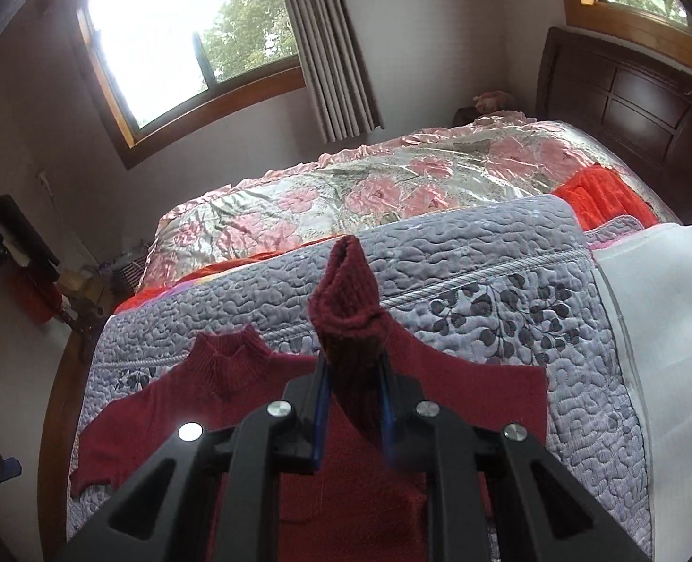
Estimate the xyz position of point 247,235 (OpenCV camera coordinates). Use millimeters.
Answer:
(-356, -165, 999)

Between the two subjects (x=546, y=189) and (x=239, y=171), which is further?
(x=239, y=171)

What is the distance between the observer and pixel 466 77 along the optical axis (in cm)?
133.7

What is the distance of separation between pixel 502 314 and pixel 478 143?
912mm

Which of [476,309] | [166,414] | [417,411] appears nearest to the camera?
[417,411]

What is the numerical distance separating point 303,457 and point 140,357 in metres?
0.550

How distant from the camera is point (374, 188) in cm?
96.5

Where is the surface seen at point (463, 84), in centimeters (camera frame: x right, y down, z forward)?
(70.6, -120.8, 137.0)

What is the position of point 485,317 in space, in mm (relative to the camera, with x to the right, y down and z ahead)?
(153, 39, 291)

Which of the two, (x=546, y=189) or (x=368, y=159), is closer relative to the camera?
(x=546, y=189)

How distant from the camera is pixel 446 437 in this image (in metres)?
0.066

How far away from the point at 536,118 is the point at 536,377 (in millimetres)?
1396

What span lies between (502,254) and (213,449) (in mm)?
354

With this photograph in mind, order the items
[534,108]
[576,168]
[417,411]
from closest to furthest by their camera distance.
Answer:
[417,411] → [576,168] → [534,108]

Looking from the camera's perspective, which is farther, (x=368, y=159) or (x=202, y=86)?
(x=202, y=86)

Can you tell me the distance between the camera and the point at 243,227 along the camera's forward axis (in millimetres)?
1035

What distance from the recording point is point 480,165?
2.880 ft

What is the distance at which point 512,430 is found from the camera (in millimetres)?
64

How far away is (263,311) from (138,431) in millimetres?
308

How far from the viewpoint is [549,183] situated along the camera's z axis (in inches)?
27.01

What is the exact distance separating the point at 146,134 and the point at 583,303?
7.515ft

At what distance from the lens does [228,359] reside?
0.378 meters

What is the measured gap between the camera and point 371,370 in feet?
0.336
